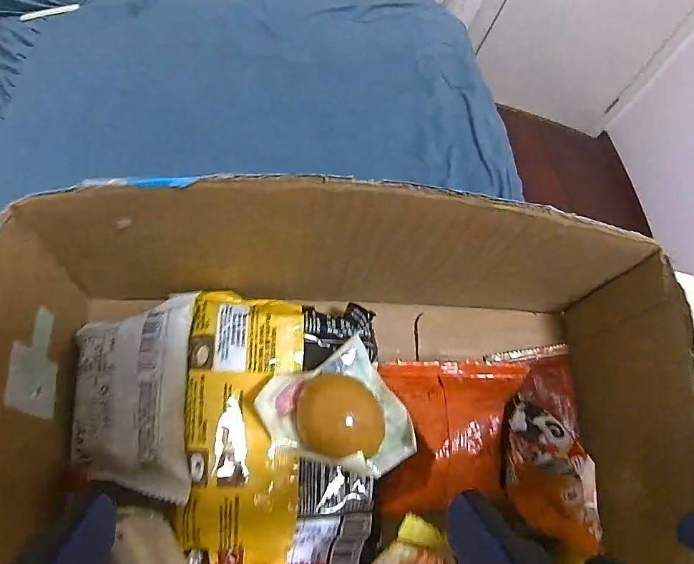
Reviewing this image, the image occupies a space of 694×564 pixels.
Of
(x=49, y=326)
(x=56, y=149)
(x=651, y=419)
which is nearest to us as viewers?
(x=49, y=326)

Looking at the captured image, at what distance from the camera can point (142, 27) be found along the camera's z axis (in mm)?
830

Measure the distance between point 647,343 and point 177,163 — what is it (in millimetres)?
713

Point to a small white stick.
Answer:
[49, 12]

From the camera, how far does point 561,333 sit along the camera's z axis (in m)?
0.28

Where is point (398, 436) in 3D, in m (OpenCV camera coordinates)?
(0.025, 0.070, 0.194)

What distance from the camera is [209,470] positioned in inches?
6.70

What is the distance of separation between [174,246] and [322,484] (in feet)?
0.41

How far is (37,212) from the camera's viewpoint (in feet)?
0.46

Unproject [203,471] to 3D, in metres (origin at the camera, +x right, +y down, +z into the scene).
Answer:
(-0.062, 0.081, 0.170)

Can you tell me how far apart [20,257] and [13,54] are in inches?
40.97

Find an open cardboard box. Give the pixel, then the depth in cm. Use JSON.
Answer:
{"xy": [159, 240], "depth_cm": 17.5}

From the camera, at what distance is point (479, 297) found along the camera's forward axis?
0.25m

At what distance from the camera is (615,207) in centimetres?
167.4

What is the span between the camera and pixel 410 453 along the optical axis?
19.4 cm

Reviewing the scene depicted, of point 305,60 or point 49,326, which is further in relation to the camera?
point 305,60

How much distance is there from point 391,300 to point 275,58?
812 millimetres

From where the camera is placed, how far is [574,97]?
5.429 feet

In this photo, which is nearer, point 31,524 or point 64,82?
point 31,524

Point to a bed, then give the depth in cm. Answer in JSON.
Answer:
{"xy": [248, 75], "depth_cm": 82.5}
